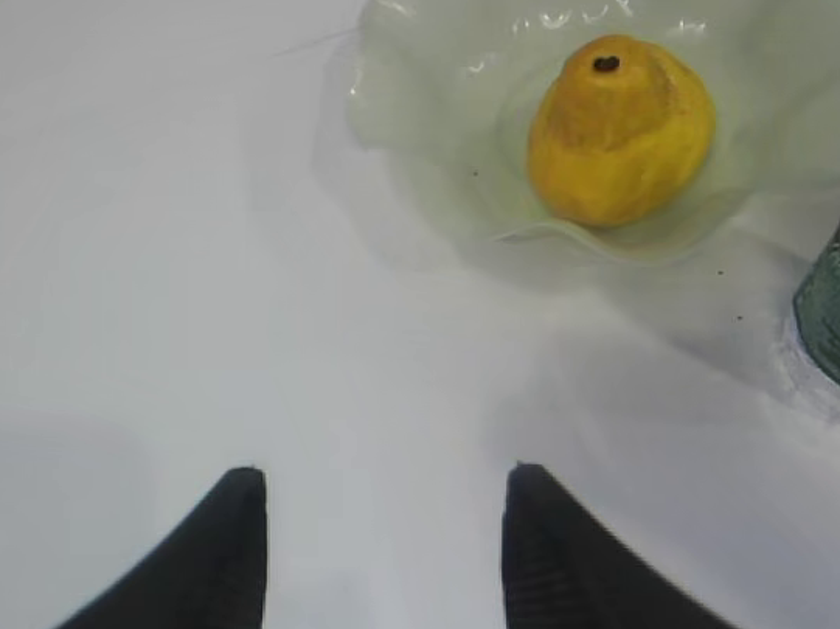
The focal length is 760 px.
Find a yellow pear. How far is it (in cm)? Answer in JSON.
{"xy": [624, 123], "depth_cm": 27.9}
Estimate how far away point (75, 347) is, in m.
0.368
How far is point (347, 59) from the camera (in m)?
0.422
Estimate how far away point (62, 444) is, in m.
0.344
